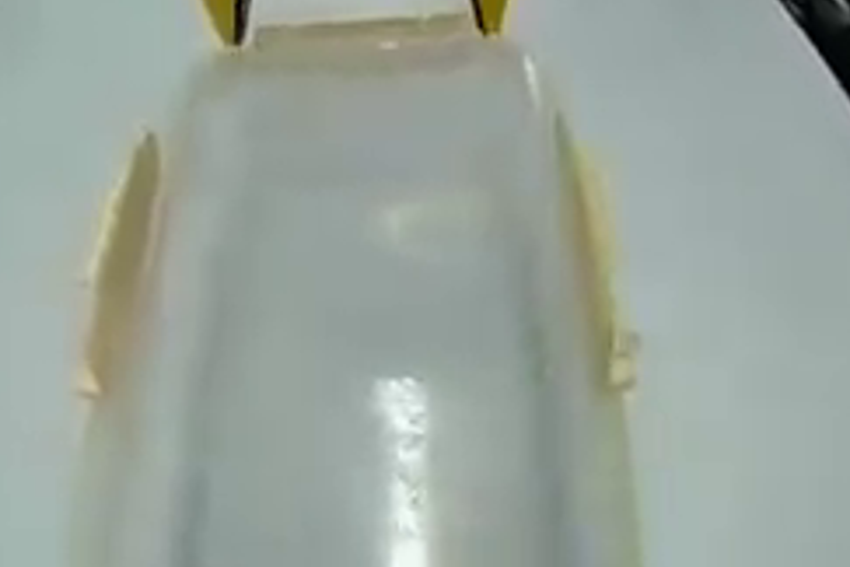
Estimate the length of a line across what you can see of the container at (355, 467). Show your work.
True span ~ 17.1 cm
Edge pixels: (85, 371), (627, 371)
Apparent span = 627 - 85 = 542 px
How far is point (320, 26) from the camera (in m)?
0.316
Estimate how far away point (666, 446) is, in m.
0.208
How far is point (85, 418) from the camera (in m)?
0.225
